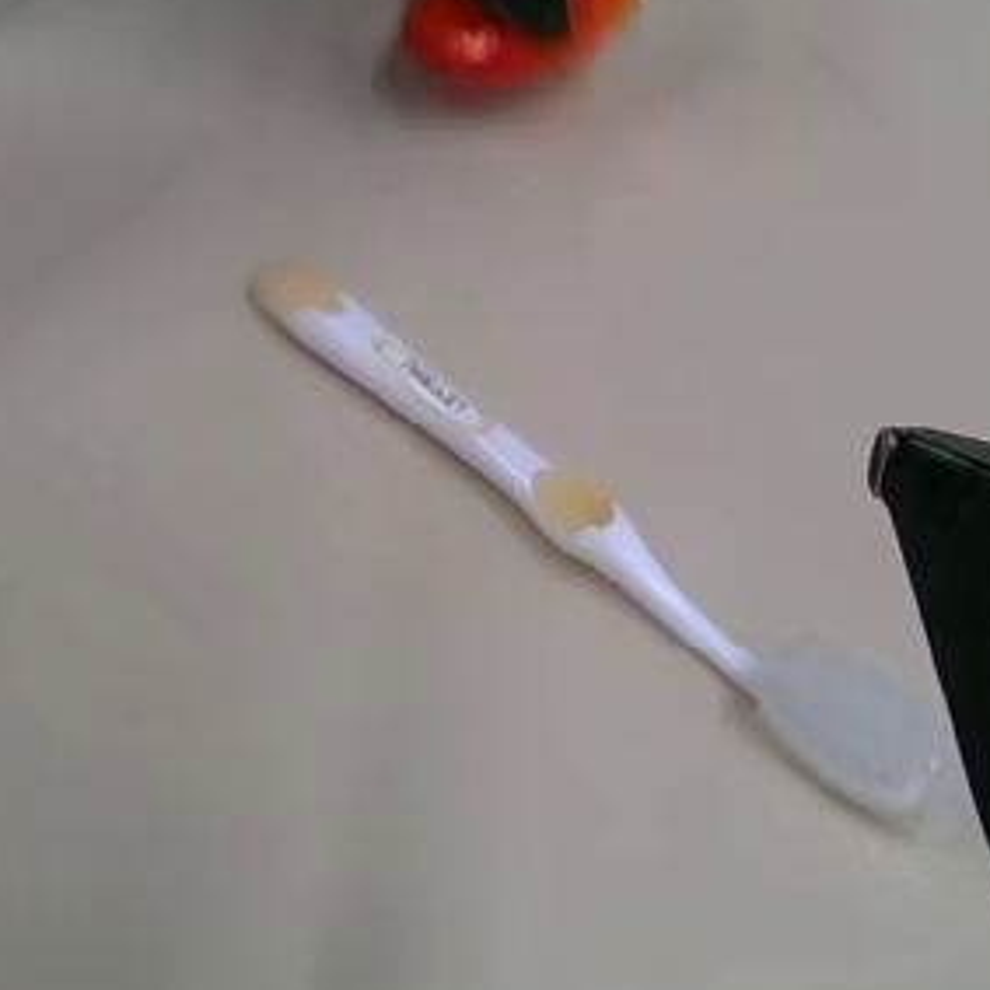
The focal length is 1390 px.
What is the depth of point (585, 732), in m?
0.245
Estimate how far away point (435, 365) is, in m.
0.315
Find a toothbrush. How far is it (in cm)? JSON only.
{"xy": [841, 718], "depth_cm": 24.7}
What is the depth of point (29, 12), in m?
0.411
